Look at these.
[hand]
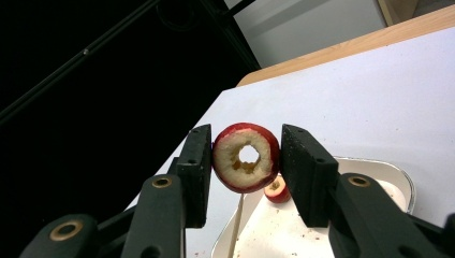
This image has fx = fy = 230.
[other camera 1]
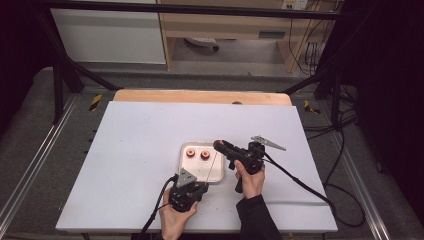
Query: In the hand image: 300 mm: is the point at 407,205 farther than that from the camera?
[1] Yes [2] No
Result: [2] No
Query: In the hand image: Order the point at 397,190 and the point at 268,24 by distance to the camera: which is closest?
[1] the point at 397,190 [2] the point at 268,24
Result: [1] the point at 397,190
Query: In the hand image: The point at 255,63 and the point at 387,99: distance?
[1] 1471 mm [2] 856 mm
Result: [1] 1471 mm
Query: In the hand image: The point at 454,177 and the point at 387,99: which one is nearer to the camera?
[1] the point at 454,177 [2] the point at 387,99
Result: [1] the point at 454,177
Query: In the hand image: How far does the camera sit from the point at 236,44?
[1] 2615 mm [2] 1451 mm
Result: [2] 1451 mm
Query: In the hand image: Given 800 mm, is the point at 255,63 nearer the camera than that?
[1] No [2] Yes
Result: [1] No
